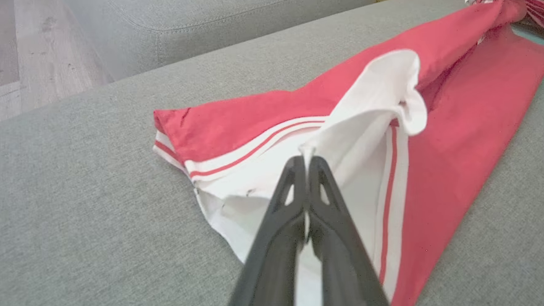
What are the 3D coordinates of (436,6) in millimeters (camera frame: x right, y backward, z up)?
(254, -428, 227)

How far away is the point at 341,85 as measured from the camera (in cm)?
24.2

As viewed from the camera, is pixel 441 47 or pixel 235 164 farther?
pixel 441 47

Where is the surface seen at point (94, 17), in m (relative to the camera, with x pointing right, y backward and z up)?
(-0.343, -0.604, 0.264)

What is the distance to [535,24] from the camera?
363 millimetres

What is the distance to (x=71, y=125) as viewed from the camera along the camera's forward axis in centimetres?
26.8

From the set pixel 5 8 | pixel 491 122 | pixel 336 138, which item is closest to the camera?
pixel 336 138

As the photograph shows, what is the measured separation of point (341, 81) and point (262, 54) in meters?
0.13

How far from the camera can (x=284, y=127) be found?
0.21 meters

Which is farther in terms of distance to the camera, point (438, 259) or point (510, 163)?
point (510, 163)

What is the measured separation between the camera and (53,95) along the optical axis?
894 mm

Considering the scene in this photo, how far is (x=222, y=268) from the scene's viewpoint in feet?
0.57

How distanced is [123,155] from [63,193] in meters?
0.04

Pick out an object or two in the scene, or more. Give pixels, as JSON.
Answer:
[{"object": "white sleeve", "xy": [366, 115]}]

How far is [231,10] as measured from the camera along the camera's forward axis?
19.87 inches

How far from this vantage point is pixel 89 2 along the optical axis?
618 mm

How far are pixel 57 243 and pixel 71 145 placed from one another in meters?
0.09

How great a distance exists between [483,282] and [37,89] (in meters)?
1.13
